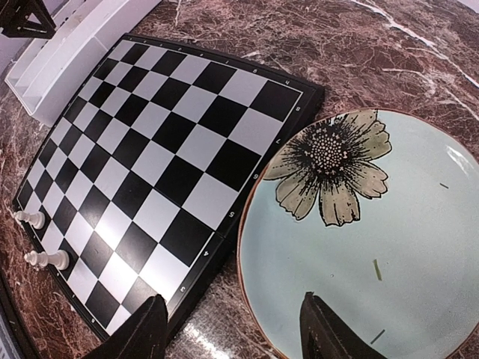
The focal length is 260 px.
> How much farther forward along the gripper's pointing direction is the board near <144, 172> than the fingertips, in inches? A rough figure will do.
5 inches ahead.
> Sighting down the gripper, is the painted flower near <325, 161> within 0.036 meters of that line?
no
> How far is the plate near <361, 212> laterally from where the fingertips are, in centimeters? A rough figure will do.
From here, 9 centimeters right.
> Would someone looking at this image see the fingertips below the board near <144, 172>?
Yes.
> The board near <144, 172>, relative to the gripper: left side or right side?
My answer: left.
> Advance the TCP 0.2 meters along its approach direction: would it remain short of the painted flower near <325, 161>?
no
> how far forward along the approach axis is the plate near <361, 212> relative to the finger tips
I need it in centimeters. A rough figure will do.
Around 8 centimeters forward.
